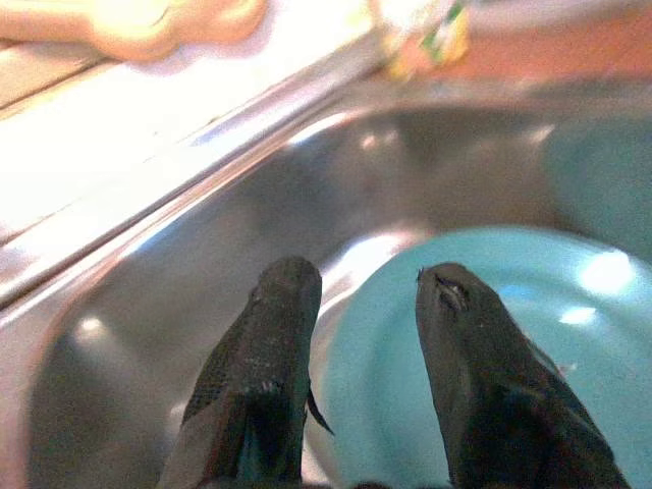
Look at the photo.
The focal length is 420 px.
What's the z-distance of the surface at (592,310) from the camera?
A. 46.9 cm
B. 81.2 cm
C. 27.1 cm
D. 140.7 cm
C
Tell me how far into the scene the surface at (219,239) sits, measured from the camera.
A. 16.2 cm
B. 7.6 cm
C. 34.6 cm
C
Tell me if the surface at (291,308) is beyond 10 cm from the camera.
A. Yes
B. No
B
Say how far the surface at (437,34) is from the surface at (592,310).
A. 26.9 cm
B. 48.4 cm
A
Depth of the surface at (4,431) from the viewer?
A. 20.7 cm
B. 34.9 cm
A
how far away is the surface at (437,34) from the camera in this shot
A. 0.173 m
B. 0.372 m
B
